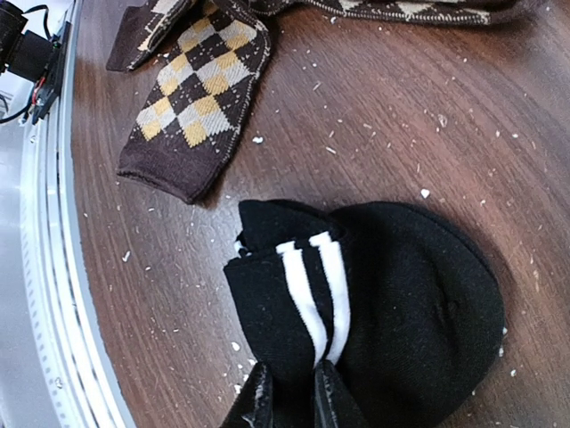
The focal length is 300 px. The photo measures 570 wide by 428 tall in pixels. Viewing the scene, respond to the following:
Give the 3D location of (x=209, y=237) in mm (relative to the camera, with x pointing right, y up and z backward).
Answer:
(-35, -11, -131)

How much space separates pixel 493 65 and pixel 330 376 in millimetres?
124

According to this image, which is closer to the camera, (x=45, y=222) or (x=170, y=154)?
(x=170, y=154)

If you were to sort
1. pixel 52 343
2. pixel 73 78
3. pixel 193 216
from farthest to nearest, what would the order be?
pixel 73 78 > pixel 52 343 > pixel 193 216

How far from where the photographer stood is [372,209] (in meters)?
0.098

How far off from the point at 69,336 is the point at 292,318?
0.683ft

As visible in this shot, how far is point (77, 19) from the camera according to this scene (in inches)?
12.57

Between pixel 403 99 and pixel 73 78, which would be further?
pixel 73 78

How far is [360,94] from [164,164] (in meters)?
0.098

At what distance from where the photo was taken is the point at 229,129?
5.12 inches

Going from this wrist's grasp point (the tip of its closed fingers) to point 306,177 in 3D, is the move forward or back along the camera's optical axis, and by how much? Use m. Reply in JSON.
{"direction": "forward", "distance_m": 0.024}

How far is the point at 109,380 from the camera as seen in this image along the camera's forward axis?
0.497 feet

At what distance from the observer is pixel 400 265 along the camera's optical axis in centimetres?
8.9

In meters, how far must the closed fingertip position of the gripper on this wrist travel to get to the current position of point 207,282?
0.057

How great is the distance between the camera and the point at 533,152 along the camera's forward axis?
80mm

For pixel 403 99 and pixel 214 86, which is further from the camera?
pixel 214 86

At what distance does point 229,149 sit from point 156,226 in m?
0.058

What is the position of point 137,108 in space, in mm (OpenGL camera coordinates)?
(-101, 69, -176)

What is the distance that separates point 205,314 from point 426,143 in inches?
4.50

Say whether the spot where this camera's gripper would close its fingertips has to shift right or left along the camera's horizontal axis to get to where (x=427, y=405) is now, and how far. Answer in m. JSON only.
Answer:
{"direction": "right", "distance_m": 0.042}

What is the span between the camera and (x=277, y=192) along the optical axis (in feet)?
0.394

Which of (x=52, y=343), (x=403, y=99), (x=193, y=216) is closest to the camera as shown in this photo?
(x=403, y=99)

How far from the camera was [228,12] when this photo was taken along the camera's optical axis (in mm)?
132

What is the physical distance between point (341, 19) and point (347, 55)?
0.024 m

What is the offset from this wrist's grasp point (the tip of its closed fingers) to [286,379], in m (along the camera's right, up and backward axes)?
(-0.002, 0.005, 0.012)

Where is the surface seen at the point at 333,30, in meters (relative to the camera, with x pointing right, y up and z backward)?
(0.020, 0.083, -0.121)

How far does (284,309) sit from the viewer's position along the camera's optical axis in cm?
8.1
